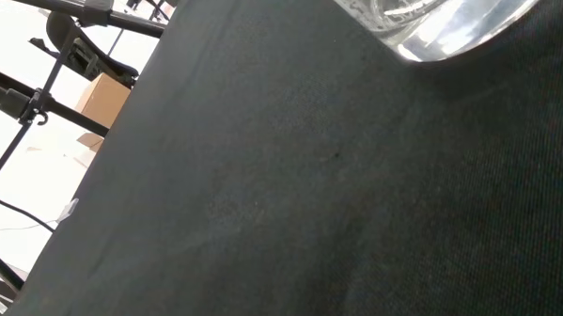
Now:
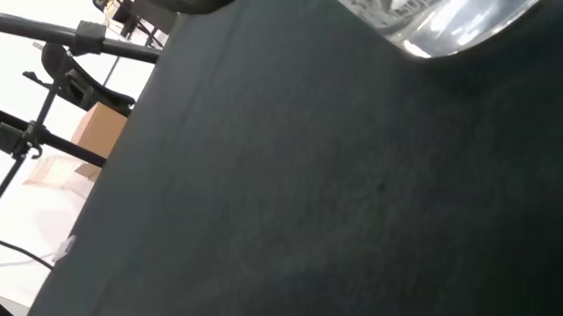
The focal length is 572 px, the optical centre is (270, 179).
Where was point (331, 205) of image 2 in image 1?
[297, 169]
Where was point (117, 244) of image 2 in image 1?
[117, 205]
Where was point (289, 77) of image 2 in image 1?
[275, 59]
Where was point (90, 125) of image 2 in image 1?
[94, 95]
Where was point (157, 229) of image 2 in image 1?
[154, 190]
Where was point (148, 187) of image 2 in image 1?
[148, 154]
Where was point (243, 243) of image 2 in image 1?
[226, 201]
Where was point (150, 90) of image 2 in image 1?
[154, 64]
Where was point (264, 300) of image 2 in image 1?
[239, 246]
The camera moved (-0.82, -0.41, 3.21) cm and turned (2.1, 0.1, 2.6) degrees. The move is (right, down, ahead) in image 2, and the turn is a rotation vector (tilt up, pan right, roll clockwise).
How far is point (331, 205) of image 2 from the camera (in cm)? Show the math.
Match in image 1: (297, 169)
Lens distortion: small
Without the rotation = (297, 169) rotated by (-2.1, -0.1, -2.6) degrees = (296, 189)
Shift in x = 296 - 331 = -35 px
Pixels from centre = 296 - 270 = 26 px
Depth = (focal length · move right - pixels from centre · move ahead) / shift = (572 · (-0.82) - 26 · 3.21) / (-35) = (-469.04 - 83.46) / (-35) = -552.5 / (-35) = 15.8 cm
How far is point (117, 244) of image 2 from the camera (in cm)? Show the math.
Match in image 1: (117, 205)
Lens distortion: small
Without the rotation = (117, 205) rotated by (-2.1, -0.1, -2.6) degrees = (117, 233)
Shift in y = 233 - 244 = -11 px
Pixels from centre = 233 - 179 = 54 px
Depth = (focal length · move down - pixels from centre · move ahead) / shift = (572 · (-0.41) - 54 · 3.21) / (-11) = (-234.52 - 173.34) / (-11) = -407.86 / (-11) = 37.1 cm
